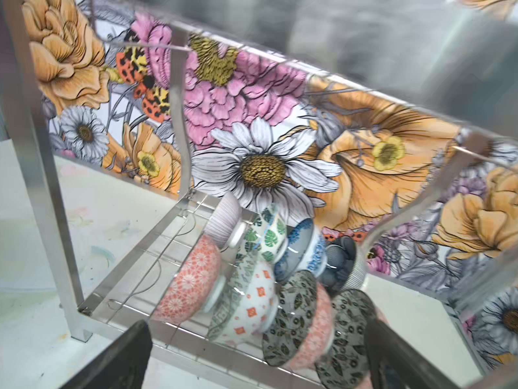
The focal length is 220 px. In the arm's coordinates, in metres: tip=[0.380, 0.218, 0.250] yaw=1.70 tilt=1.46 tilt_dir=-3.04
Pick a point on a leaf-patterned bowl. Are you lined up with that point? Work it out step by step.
Leaf-patterned bowl: at (343, 364)
Where the gripper would land, going straight down: below the image
Gap right in the image ≈ 0.149 m
Gap up in the image ≈ 0.067 m
Image right, in the arm's axes = (cos(yaw), sin(yaw)) = (cos(1.70), sin(1.70)) = (-0.129, 0.992)
Image up, in the arm's axes = (-sin(yaw), cos(yaw)) = (-0.992, -0.129)
Move = gap right × image right + gap up × image up = 0.149 × (-0.129, 0.992) + 0.067 × (-0.992, -0.129) = (-0.086, 0.139) m
New position = tip + move = (0.380, 0.218) + (-0.086, 0.139) = (0.294, 0.357) m
Length of the move = √((-0.086)² + 0.139²) = 0.163 m
Lined up (within 0.02 m)? 0.163 ≥ 0.02, so no
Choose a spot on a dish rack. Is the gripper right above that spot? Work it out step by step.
Dish rack: at (91, 310)
Where the gripper would land, going straight down: below the image
Gap right in the image ≈ -0.148 m
Gap up in the image ≈ 0.098 m
Image right, in the arm's axes = (cos(yaw), sin(yaw)) = (cos(1.70), sin(1.70)) = (-0.129, 0.992)
Image up, in the arm's axes = (-sin(yaw), cos(yaw)) = (-0.992, -0.129)
Move = gap right × image right + gap up × image up = -0.148 × (-0.129, 0.992) + 0.098 × (-0.992, -0.129) = (-0.078, -0.159) m
New position = tip + move = (0.380, 0.218) + (-0.078, -0.159) = (0.302, 0.059) m
Length of the move = √((-0.078)² + (-0.159)²) = 0.177 m
Lined up (within 0.02 m)? 0.177 ≥ 0.02, so no
